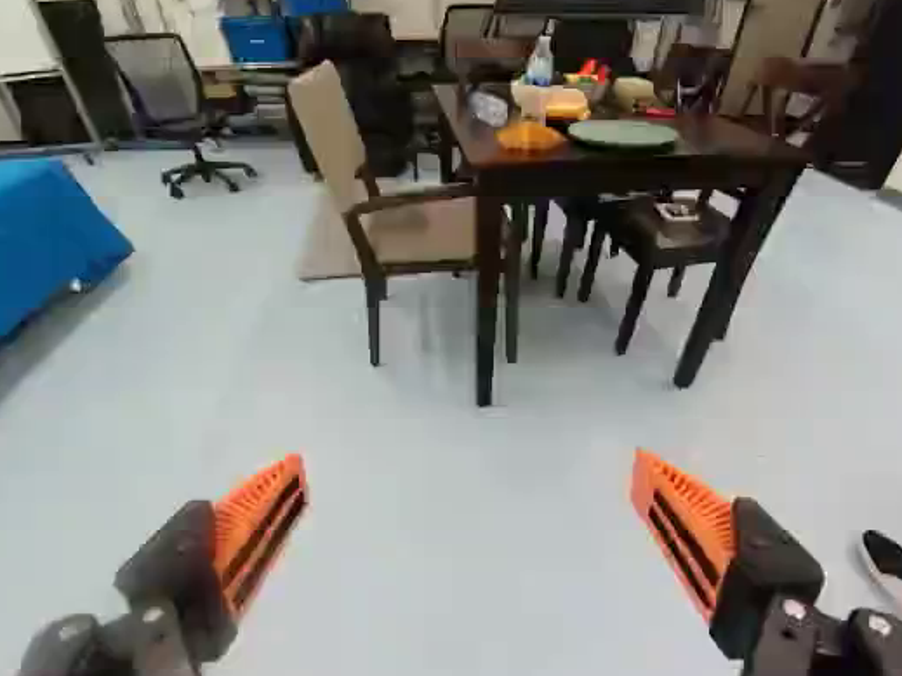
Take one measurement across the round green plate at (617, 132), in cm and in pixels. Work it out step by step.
True span ≈ 24.8 cm
Edges: (569, 130), (678, 136)
Span in the image = √((678 - 569)² + (136 - 130)²) = 109 px
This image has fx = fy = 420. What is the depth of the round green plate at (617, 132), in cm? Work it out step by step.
Depth = focal length · true span / span in the image = 420 · 24.8 / 109 = 95.6 cm
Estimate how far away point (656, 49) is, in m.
4.203
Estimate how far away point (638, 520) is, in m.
1.043
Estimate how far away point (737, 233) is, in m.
1.044
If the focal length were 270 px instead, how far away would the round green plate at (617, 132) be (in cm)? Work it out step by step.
Depth = focal length · true span / span in the image = 270 · 24.8 / 109 = 61.4 cm
